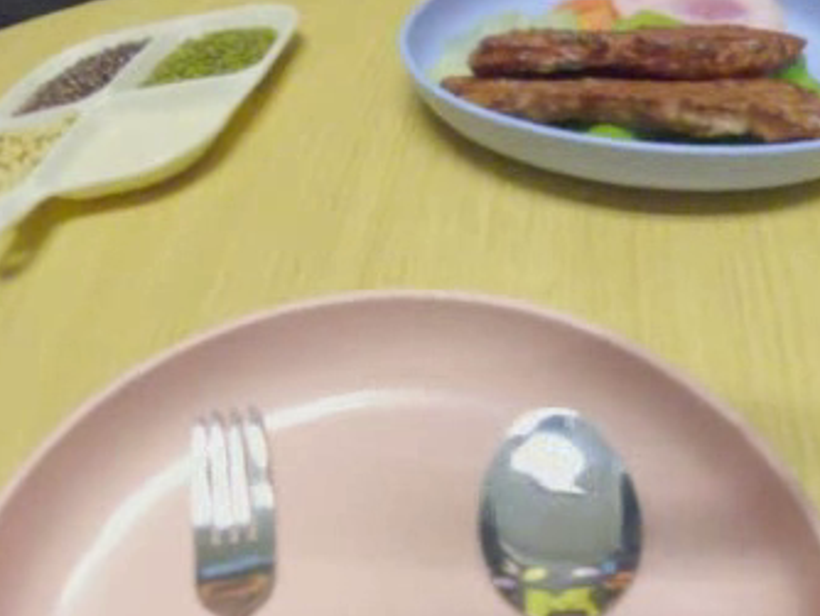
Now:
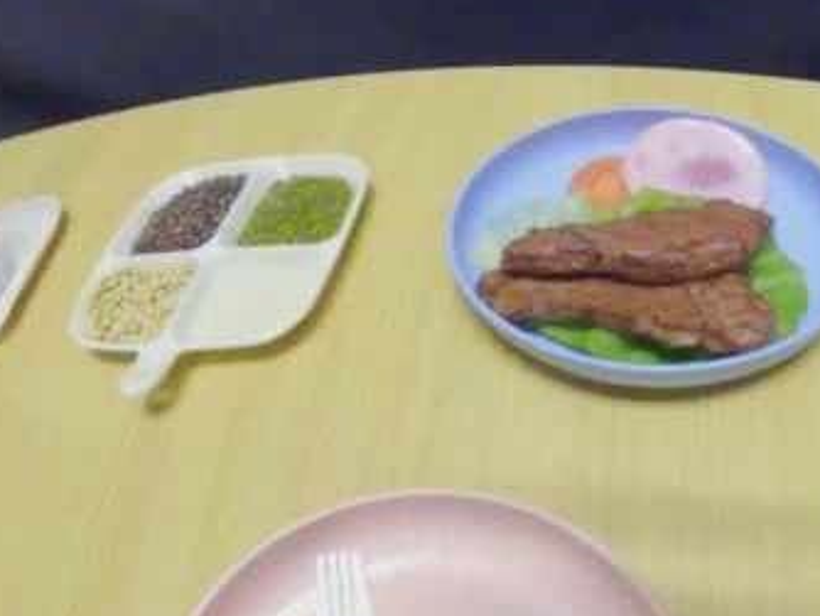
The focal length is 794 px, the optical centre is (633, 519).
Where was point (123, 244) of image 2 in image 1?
[0, 114]
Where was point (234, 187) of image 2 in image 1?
[137, 47]
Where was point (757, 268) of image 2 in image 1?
[793, 78]
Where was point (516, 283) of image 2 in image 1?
[492, 82]
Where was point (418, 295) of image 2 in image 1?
[360, 123]
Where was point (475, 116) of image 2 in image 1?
out of view
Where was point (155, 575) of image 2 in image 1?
out of view
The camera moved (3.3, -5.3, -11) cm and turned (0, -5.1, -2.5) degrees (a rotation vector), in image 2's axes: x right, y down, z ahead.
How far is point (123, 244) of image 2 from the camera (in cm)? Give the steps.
Match in image 1: (0, 114)
Lens distortion: too large to triangulate
Depth ≈ 37.1 cm
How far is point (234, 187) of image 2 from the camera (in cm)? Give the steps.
Match in image 1: (137, 47)
Lens distortion: too large to triangulate
Depth ≈ 39.4 cm
